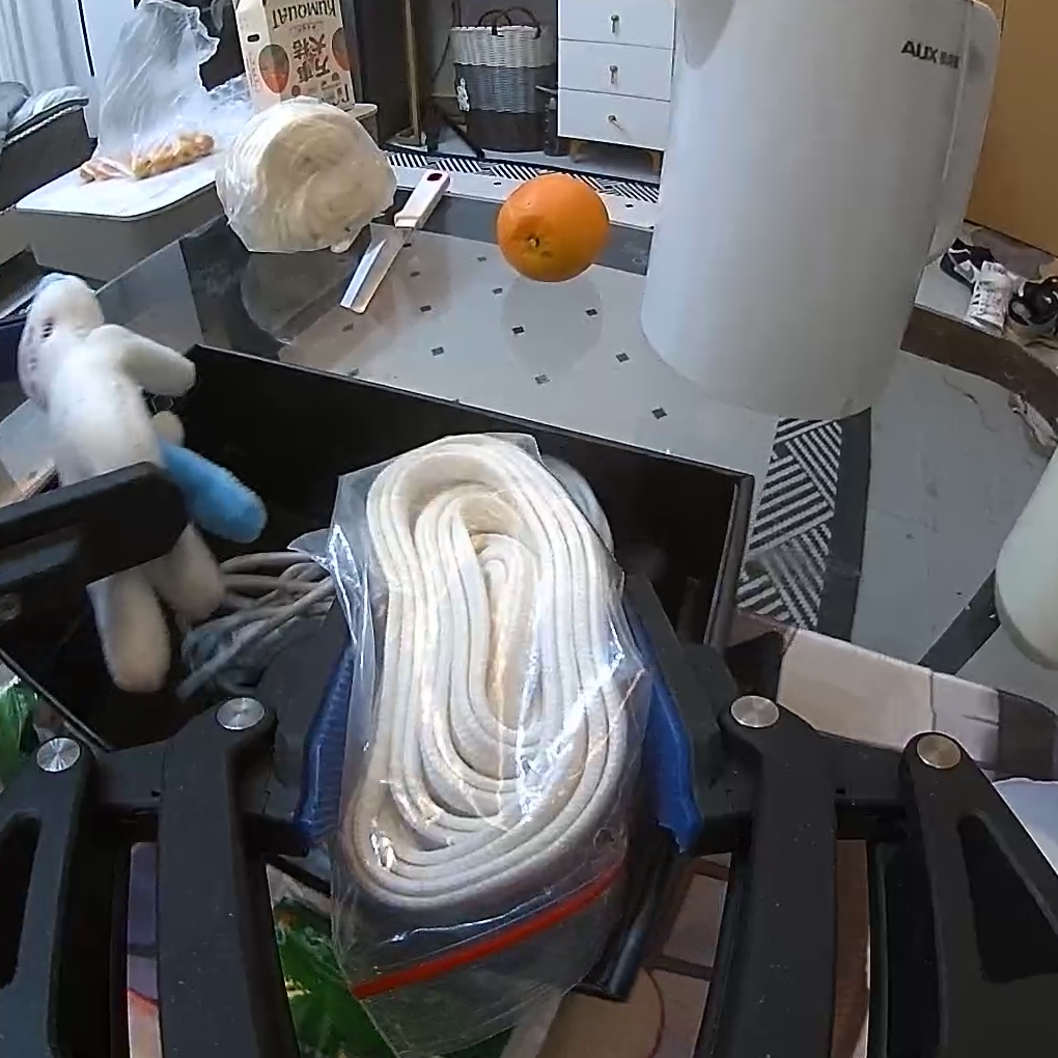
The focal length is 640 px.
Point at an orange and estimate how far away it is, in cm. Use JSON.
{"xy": [552, 225], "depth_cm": 33.4}
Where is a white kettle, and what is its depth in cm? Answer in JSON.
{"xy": [834, 48], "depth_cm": 17.5}
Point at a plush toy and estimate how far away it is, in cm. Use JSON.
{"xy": [85, 370], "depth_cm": 11.2}
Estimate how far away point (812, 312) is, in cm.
24.9
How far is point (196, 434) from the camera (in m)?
0.195
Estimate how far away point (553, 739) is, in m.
0.084
